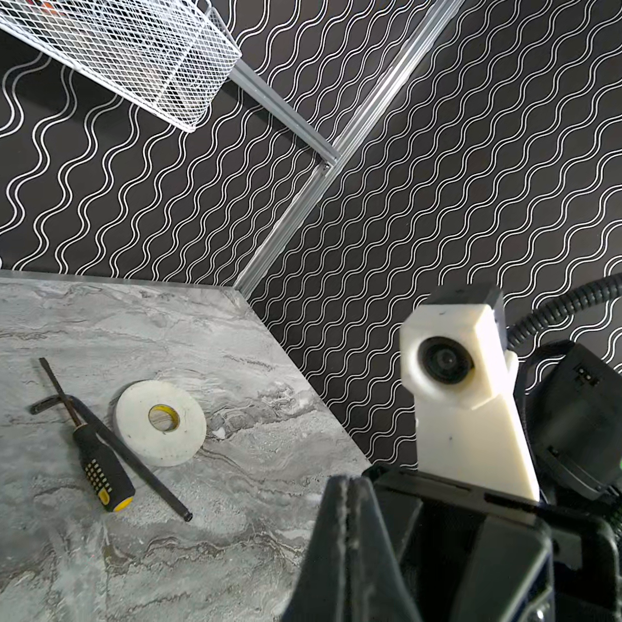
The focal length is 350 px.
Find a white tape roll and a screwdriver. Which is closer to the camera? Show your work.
White tape roll: at (158, 415), depth ≈ 46.9 cm
Screwdriver: at (99, 463), depth ≈ 35.8 cm
Comparison: 35.8 < 46.9
Closer: screwdriver
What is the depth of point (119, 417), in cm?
42.2
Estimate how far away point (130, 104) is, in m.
0.48
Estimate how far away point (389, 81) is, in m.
0.78
